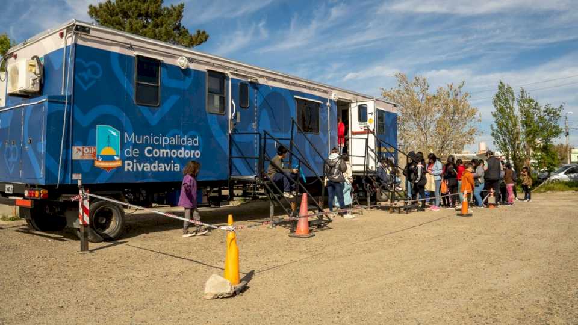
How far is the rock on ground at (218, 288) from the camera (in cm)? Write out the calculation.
Endpoints: (203, 288), (234, 288)
Physical size ≈ 33.2 cm
Apparent size = 234 - 203 = 31 px
Focal length ≈ 460 px
Depth = focal length × physical size / apparent size = 460 × 33.2 / 31 = 492.6 cm
